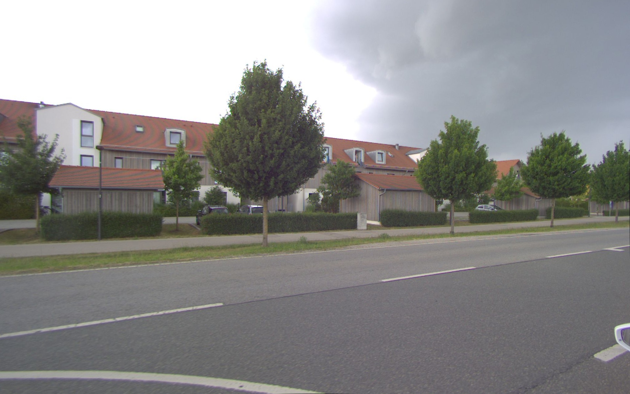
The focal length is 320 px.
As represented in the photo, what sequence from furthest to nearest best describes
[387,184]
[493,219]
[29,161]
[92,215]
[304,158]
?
[493,219] → [387,184] → [29,161] → [92,215] → [304,158]

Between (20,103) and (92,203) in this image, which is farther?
(20,103)

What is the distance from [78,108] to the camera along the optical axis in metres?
27.9

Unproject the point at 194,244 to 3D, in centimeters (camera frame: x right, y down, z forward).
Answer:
(-512, 182, 1350)

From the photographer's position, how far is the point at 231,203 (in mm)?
32716

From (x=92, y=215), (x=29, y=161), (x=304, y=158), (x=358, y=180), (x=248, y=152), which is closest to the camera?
(x=248, y=152)

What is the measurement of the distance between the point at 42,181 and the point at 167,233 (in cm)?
762

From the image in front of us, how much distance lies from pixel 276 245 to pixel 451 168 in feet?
38.2

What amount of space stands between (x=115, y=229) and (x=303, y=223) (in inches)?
410

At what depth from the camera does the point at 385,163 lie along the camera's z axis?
44758 millimetres

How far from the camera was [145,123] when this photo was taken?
3340 centimetres

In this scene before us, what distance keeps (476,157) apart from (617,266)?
11416 mm

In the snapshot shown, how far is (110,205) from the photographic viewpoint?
17.2 meters

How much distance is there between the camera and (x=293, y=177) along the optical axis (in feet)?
42.9

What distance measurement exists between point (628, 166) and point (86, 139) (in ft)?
163

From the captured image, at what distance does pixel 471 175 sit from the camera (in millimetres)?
18074

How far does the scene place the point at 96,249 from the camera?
12.2m

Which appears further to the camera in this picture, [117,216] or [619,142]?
[619,142]

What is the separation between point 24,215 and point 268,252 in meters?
25.4

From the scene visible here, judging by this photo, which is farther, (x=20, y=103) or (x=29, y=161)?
(x=20, y=103)

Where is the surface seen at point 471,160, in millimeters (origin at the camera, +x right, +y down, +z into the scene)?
(8604, -2081, 18025)

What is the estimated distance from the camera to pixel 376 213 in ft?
84.6

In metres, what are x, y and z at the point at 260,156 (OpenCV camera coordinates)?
(-2.06, -1.48, 11.70)
